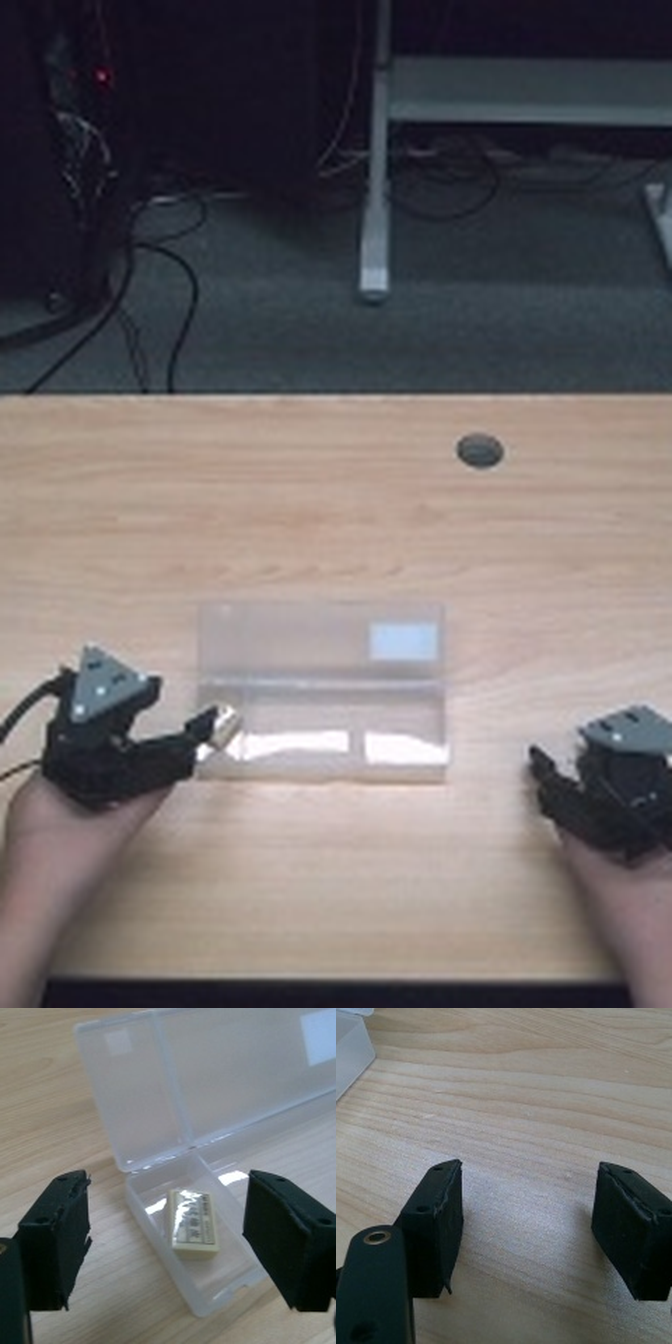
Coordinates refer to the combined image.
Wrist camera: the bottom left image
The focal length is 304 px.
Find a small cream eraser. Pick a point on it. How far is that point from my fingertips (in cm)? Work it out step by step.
Where the fingertips would meet: at (164, 1193), depth ≈ 11.2 cm
Small cream eraser: at (195, 1221), depth ≈ 14.5 cm
Forward = object depth − fingertip depth = 14.5 − 11.2 = 3.3 cm
Right of the fingertips ≈ 1.8 cm
Down from the fingertips ≈ 1.5 cm
Total distance = √(forward² + right² + down²) = √(3.3² + 1.8² + 1.5²) = 4.0 cm
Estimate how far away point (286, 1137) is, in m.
0.200
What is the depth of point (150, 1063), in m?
0.150
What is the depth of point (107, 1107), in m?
0.144
